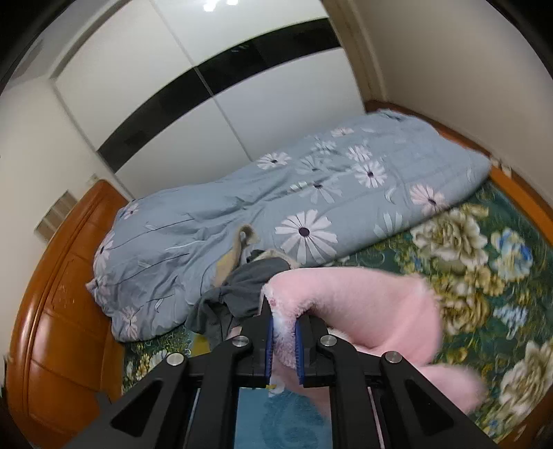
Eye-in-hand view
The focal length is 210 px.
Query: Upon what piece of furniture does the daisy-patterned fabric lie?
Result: On the bed.
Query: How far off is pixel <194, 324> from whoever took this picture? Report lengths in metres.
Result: 0.571 m
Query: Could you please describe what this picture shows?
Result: The picture shows a bed with a wooden headboard, a light blue daisy-patterned quilt and a dark floral sheet, with white and black panels behind it and a pink fabric item near a dark gripper in front.
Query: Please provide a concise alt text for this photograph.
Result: A tilted view of a bedroom shows a floral quilt on a bed, with dark gripper parts in the foreground.
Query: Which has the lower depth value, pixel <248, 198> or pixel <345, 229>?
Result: Pixel <345, 229>
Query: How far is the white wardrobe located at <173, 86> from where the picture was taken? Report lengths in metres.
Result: 1.066 m
